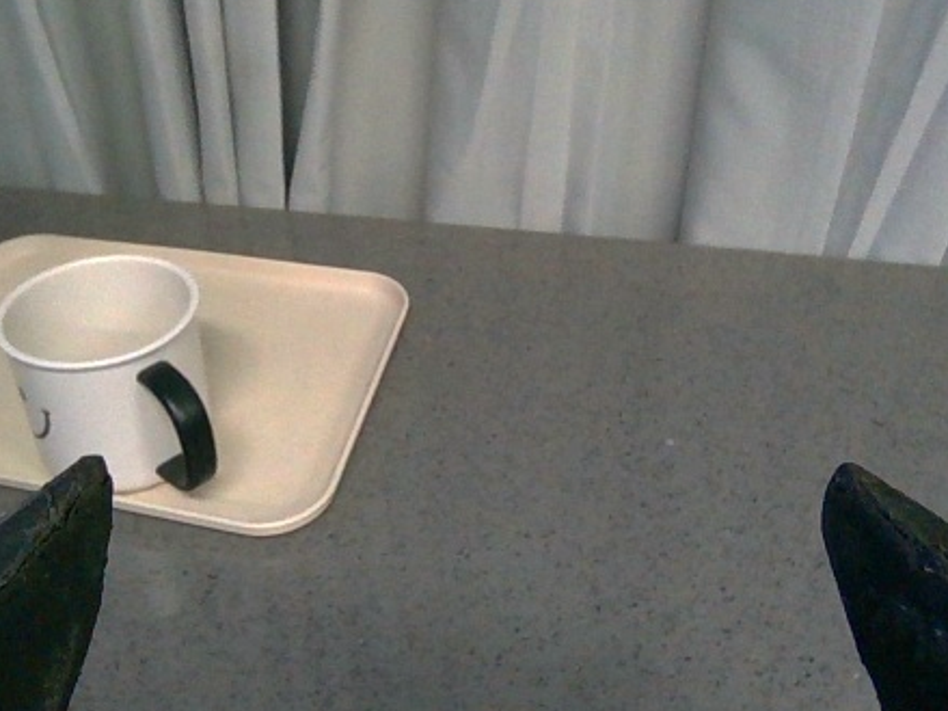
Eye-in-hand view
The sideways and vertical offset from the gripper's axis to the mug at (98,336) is 17.1 centimetres to the left and 18.2 centimetres down.
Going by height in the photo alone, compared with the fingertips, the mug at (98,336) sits higher.
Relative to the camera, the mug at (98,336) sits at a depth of 46.3 centimetres.
